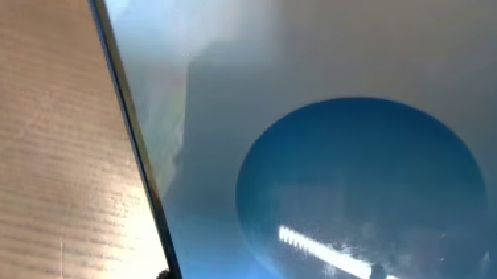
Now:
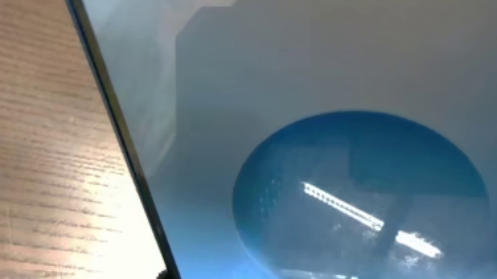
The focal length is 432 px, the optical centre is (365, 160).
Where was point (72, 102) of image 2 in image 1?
[129, 147]
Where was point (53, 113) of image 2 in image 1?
[112, 156]
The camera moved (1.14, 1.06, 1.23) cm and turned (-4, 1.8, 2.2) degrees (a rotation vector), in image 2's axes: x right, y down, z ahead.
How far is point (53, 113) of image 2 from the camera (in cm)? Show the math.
In image 1: (112, 156)
Lens distortion: small
Corrected for the turn = (112, 156) rotated by (4, -1.8, -2.2) degrees = (92, 136)
Parallax in x = 92 − 53 = 39 px
Pixels from centre = 92 − 365 = -273 px
Depth = (focal length × move right − pixels from centre × move ahead) / parallax = (432 × 1.14 − (-273) × 1.23) / 39 = (492.48 − (-335.79)) / 39 = 828.27 / 39 = 21.2 cm
